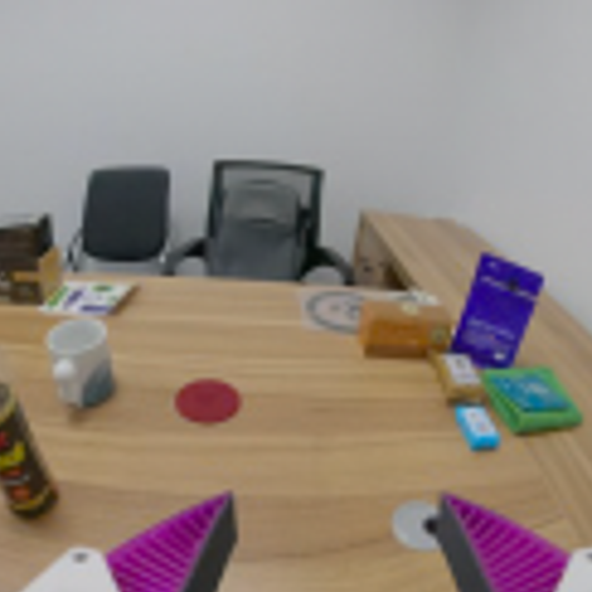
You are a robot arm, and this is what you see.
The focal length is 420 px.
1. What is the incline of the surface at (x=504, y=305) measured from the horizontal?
~80 deg
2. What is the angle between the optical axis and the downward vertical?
~64 deg
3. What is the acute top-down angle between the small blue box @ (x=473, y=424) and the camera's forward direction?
~1 deg
